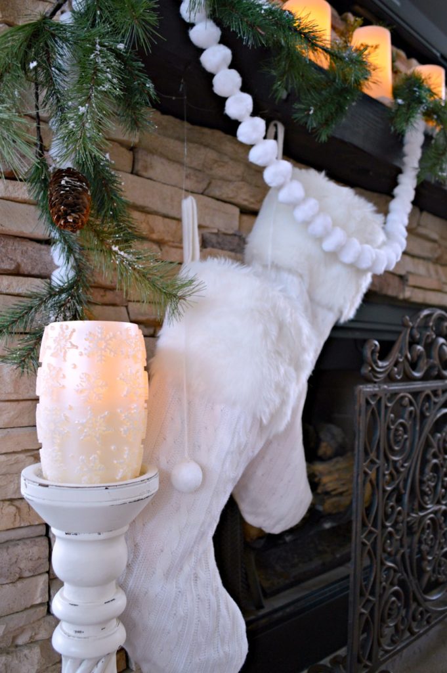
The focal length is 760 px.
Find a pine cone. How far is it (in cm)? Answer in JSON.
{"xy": [69, 199], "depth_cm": 76.7}
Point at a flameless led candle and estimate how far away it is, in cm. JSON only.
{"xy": [91, 401], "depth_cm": 75.6}
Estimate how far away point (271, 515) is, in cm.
108.5
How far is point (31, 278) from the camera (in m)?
0.891
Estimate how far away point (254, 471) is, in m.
1.057
